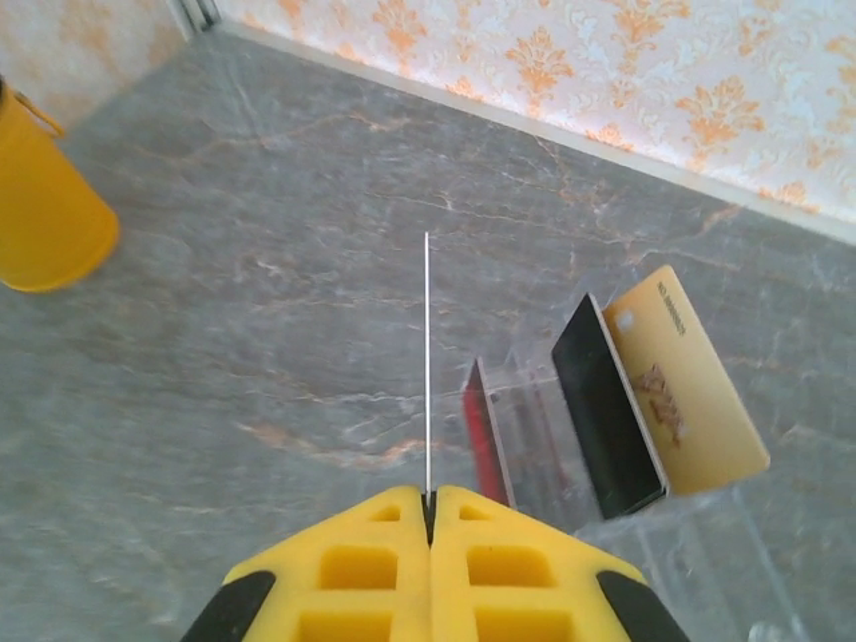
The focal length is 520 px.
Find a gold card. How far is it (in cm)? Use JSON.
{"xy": [709, 444], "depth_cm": 18.5}
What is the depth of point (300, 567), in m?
0.065
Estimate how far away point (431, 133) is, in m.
0.443
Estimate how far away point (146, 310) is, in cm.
36.4
